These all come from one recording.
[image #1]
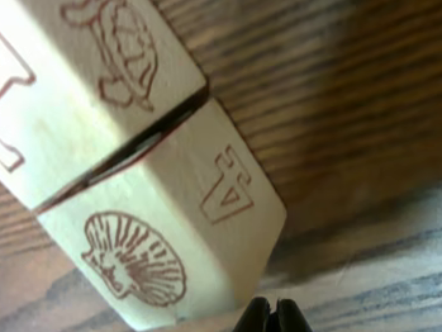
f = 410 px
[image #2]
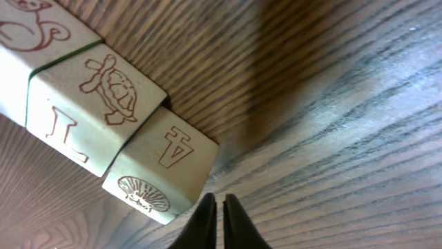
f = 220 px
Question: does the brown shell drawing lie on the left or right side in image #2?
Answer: Left

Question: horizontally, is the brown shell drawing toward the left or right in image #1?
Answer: Left

